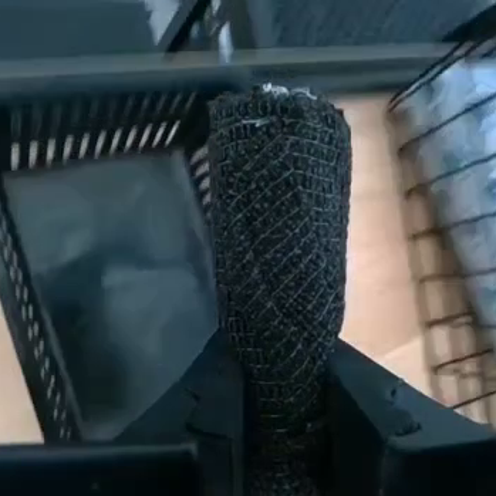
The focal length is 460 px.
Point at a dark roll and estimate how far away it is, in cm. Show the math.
Pixel: (280, 149)
Endpoints: (218, 299), (343, 299)
Span in the image = 343 − 218 = 125 px
Physical span ≈ 2.2 cm
Distance from the camera = focal length × physical span ÷ span in the image = 460 × 2.2 ÷ 125 = 8.1 cm
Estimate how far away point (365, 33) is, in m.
0.297
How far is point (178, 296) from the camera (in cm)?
21.5
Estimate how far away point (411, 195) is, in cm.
30.4
